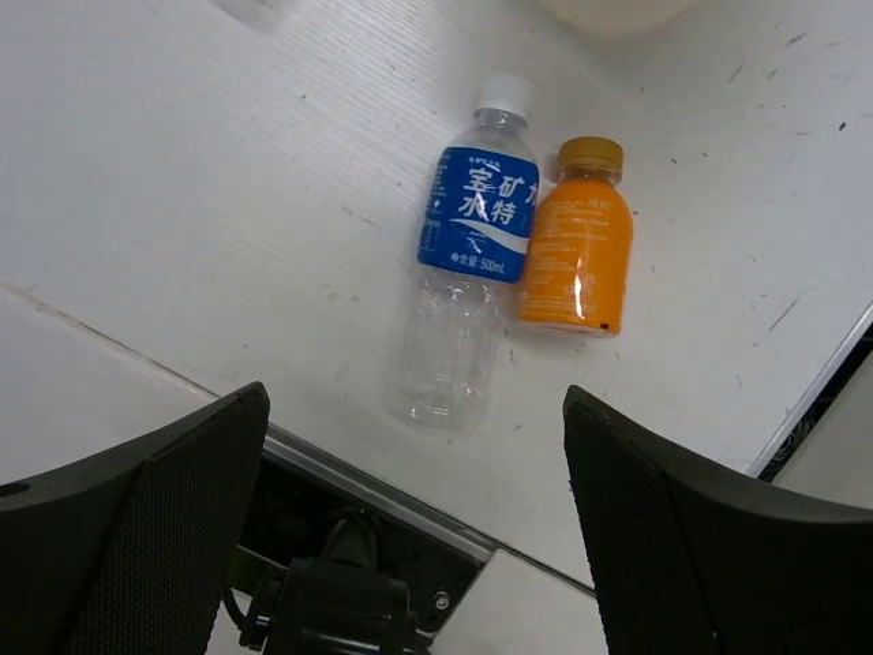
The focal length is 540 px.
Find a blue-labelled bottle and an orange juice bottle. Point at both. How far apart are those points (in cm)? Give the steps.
Blue-labelled bottle: at (486, 183), depth ≈ 29.4 cm
Orange juice bottle: at (570, 292), depth ≈ 30.0 cm
Offset across the image ≈ 7.6 cm
Depth offset = 30.0 - 29.4 = 0.6 cm
Straight-line distance = √(offset across the image² + depth offset²) = √(7.6² + 0.6²) = 7.6 cm
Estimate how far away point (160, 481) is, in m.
0.091
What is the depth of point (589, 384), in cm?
38.9
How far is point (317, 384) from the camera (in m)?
0.374
